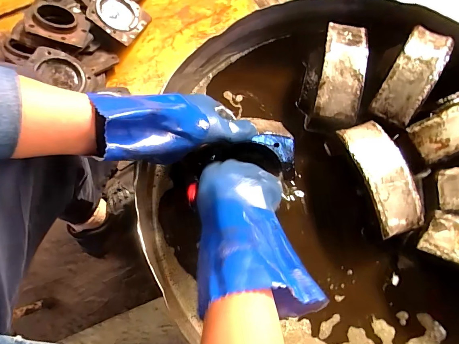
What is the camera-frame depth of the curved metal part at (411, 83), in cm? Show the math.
Opposite edges: (438, 34), (388, 121)
Physical size across the view: about 15.1 cm
Size in the image = sqrt((438 - 388)^2 + (121 - 34)^2) = 100 px
Focal length: about 320 px
Depth = focal length * physical size / size in the image = 320 * 15.1 / 100 = 48.3 cm
